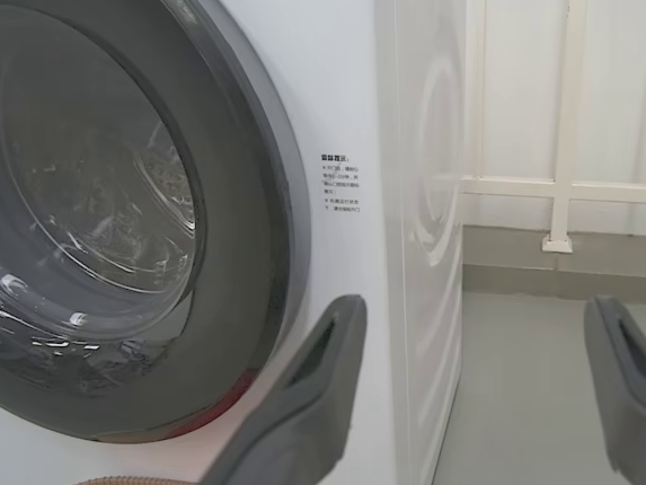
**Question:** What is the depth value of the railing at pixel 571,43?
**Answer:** Roughly 102.3 centimetres from the viewpoint.

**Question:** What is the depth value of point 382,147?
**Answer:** Roughly 42.5 centimetres from the viewpoint.

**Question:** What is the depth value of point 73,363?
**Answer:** Roughly 59.1 centimetres from the viewpoint.

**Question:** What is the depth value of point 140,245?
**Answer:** Roughly 58.8 centimetres from the viewpoint.

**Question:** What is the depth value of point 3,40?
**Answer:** Roughly 54.4 centimetres from the viewpoint.

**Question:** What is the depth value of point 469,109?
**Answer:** Roughly 123.1 centimetres from the viewpoint.

